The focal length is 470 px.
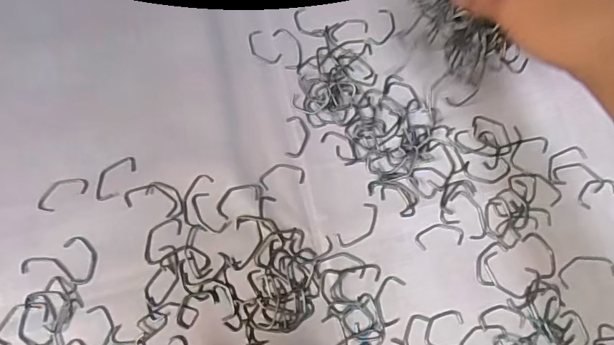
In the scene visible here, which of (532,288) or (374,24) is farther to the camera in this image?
(374,24)

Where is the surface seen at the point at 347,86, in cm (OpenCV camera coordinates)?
(3.3, -6.9, 38.1)

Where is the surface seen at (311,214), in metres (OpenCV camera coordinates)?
(0.004, 0.032, 0.359)

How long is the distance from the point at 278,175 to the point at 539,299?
214 millimetres

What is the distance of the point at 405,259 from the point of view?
1.153ft

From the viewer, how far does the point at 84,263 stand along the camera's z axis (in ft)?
1.131

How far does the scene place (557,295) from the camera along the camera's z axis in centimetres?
34.7

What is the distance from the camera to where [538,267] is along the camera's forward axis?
0.353 meters

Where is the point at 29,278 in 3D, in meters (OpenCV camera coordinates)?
(-0.200, 0.076, 0.340)

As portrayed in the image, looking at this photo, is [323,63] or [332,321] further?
[323,63]

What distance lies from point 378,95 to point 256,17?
0.122 meters

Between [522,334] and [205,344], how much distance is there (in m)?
0.228

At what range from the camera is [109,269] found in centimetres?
34.6

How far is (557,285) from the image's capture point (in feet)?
1.145

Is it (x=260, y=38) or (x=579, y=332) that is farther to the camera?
(x=260, y=38)

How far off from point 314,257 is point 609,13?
23.3 centimetres

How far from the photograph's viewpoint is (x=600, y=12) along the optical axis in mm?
220

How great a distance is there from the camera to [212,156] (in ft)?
1.195

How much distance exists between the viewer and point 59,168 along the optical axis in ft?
1.194

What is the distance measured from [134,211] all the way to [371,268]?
0.182 m
